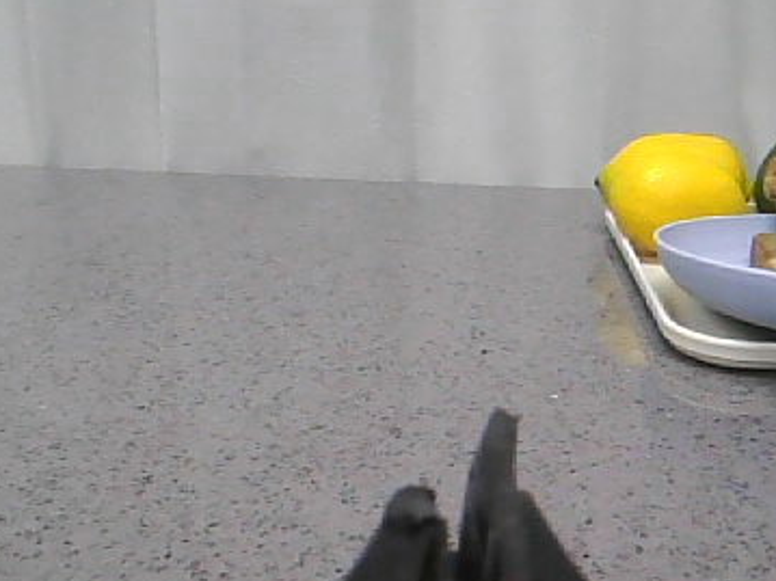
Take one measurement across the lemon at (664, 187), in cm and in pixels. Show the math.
Real size: about 8.3 cm
Edge pixels: (612, 212), (738, 153)
Size in pixels = sqrt((738 - 612)^2 + (212 - 153)^2) = 139 px
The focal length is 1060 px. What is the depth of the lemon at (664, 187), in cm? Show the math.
Distance = focal length * real size / size in pixels = 1060 * 8.3 / 139 = 63.3 cm
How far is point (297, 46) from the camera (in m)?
0.740
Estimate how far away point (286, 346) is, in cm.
45.8
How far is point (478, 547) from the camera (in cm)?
10.6
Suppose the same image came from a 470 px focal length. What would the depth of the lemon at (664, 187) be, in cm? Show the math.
Distance = focal length * real size / size in pixels = 470 * 8.3 / 139 = 28.1 cm
